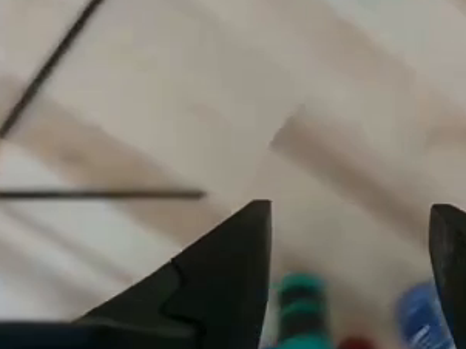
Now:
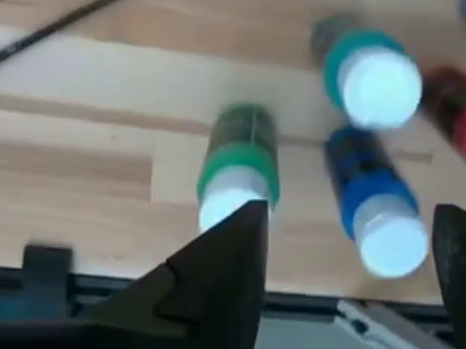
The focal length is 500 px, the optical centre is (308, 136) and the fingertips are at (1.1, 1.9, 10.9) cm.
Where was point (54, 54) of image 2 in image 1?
[93, 212]
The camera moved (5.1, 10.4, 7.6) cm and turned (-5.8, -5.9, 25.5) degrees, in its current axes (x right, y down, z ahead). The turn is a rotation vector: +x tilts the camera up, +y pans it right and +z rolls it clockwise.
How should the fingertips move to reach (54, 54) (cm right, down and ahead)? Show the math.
Match in image 1: (93, 212)
Lens distortion: small
Without the rotation = (93, 212) rotated by (5.8, 5.9, -25.5) degrees = (193, 230)
Disparity in y = 230 - 54 = 176 px
Pixels from centre = 230 - 136 = 94 px
Depth = (focal length * move down - pixels from centre * move ahead) / disparity = (500 * 10.4 - 94 * 7.6) / 176 = (5200 - 714.4) / 176 = 4485.6 / 176 = 25.5 cm
Right of the camera = (x - centre x) * depth / focal length = (54 - 308) * 25.5 / 500 = -13.0 cm
Down from the camera = (y - centre y) * depth / focal length = (54 - 136) * 25.5 / 500 = -4.2 cm
Offset = (right, down, depth) - fingertips = (-13.0, -4.2, 25.5) - (1.1, 1.9, 10.9) = (-14.1, -6.1, 14.6) cm
Between the fingers? no
